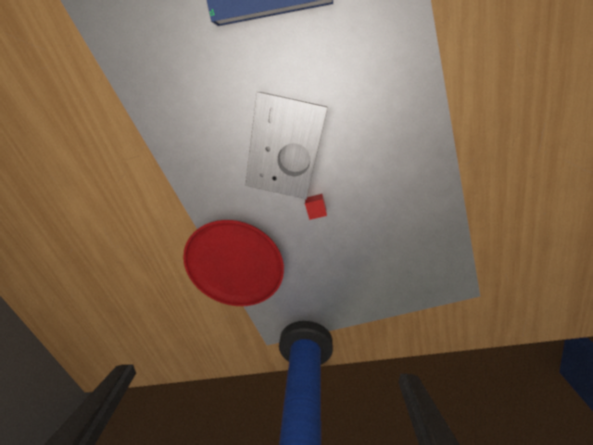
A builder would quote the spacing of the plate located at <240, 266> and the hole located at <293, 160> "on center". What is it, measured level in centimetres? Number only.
18.2

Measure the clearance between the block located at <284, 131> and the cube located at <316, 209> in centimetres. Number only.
0.5

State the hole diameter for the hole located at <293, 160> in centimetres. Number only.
3.8

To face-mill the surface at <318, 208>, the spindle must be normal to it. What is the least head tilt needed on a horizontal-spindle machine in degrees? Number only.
89

